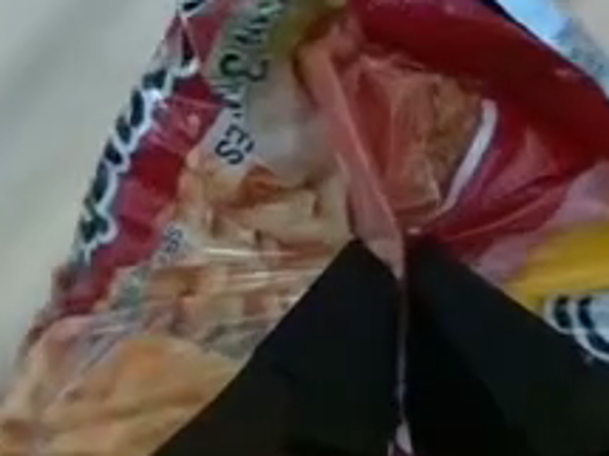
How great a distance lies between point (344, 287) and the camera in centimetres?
9.2

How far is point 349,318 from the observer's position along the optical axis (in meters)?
0.084

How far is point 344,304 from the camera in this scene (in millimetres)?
87

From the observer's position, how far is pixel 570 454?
0.061 metres

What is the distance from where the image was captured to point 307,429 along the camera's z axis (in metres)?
0.065

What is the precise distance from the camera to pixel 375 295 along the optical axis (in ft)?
0.296

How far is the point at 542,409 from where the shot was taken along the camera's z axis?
6.7cm

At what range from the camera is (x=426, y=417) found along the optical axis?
3.61 inches
